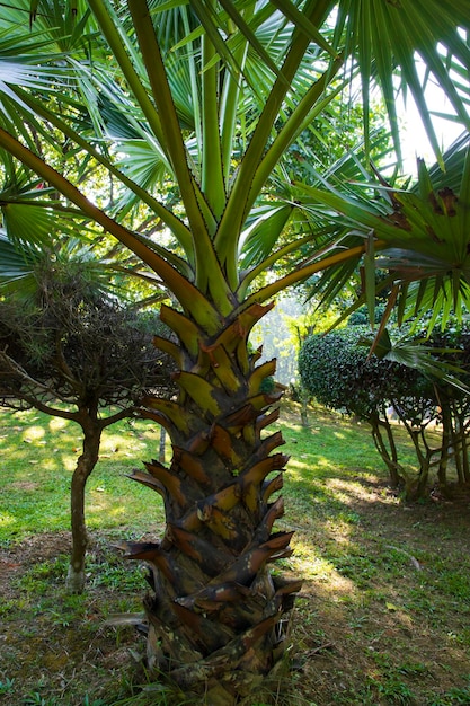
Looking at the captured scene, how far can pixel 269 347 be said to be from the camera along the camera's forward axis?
93.8 feet

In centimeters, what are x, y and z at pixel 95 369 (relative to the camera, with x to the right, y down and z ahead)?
(-89, 10, 292)

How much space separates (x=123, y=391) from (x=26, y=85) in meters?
1.99

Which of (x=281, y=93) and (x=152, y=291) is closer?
(x=281, y=93)

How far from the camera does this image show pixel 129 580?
3.46m

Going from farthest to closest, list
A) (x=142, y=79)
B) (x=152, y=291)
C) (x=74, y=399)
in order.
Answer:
1. (x=152, y=291)
2. (x=74, y=399)
3. (x=142, y=79)

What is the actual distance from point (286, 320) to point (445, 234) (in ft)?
30.9

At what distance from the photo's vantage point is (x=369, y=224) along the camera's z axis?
220 cm

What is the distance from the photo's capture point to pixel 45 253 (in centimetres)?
285

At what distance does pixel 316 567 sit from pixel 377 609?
2.36 ft

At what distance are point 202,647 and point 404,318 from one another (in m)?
2.34

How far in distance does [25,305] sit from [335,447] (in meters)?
7.81

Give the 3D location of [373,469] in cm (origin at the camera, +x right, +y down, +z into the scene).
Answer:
(230, 193, 759)

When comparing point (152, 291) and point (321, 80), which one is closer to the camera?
point (321, 80)

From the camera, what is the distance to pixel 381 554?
170 inches

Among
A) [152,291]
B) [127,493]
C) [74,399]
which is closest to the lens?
[74,399]

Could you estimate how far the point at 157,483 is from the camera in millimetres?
2164

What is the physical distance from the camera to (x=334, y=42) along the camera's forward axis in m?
1.58

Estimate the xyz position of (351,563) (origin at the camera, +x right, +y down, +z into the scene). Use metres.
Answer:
(1.02, 1.85, 4.03)

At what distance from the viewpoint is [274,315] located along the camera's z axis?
967 inches

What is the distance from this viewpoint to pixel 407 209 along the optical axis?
83.7 inches

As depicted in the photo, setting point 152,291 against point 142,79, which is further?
point 152,291

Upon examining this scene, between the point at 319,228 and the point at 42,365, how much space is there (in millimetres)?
2155
